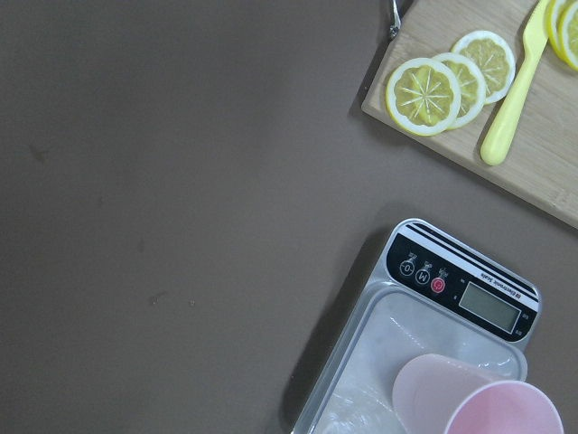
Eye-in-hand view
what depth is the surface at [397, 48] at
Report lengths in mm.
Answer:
~321 mm
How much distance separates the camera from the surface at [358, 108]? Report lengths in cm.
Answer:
~33.4 cm
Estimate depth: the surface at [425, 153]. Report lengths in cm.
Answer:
~34.6 cm
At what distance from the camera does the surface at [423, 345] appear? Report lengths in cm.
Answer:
~30.8 cm
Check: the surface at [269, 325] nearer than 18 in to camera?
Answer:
yes
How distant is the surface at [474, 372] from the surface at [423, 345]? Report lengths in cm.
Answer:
~6.0 cm
